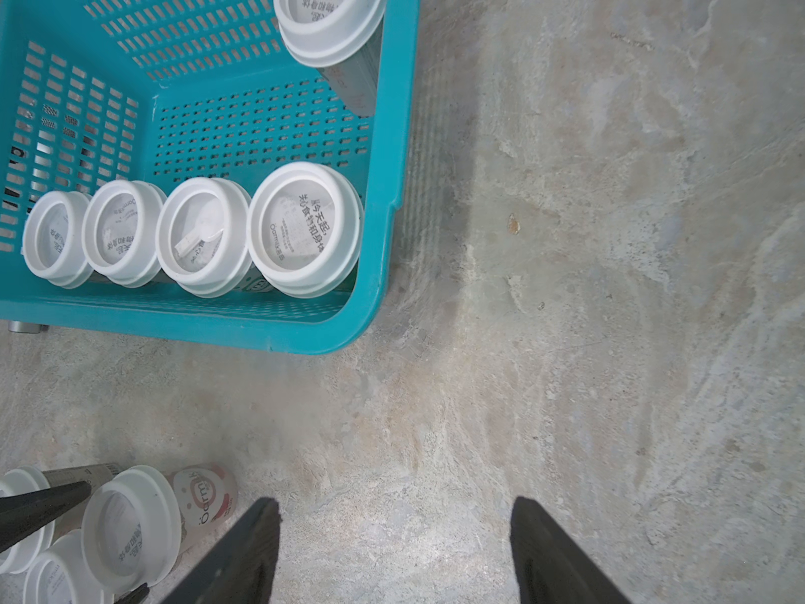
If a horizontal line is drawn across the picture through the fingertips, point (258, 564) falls below it.
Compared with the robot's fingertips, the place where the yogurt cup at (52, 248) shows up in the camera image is higher.
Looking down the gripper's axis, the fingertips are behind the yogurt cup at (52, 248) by 8.2 inches.
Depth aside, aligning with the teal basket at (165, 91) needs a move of 9.6 inches to the left and 5.0 inches up.
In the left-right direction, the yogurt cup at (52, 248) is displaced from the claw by 11.3 inches to the left.
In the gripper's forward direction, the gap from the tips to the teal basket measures 13.8 inches.
